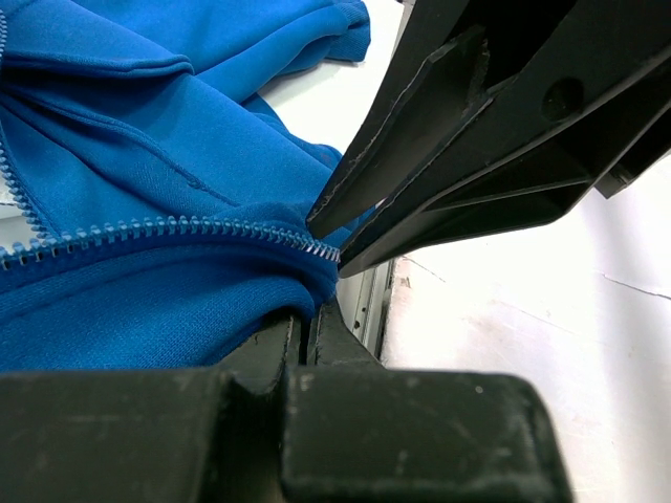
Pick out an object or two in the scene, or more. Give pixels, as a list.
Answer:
- zipper teeth [189, 225]

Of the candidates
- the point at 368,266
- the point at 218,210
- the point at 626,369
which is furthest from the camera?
the point at 626,369

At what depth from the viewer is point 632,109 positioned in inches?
3.73

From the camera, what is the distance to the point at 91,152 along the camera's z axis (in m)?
0.171

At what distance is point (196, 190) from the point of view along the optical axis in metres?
0.174

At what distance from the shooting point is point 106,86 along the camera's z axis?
0.625ft

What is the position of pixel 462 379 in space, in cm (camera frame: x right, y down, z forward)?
(1.1, 1.0, 3.4)

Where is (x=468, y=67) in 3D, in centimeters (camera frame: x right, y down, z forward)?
(3.7, -4.9, 10.7)

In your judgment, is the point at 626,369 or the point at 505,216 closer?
the point at 505,216

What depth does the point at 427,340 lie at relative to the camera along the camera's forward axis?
0.288 meters

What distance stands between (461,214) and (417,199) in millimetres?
33

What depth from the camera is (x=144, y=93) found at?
0.200 meters

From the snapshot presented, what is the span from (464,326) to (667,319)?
0.826ft

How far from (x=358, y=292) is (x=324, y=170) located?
111 mm

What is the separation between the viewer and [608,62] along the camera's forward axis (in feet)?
0.250

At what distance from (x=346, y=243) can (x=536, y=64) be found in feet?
0.229

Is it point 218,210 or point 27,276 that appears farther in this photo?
point 218,210

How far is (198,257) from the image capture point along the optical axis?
10.4 centimetres
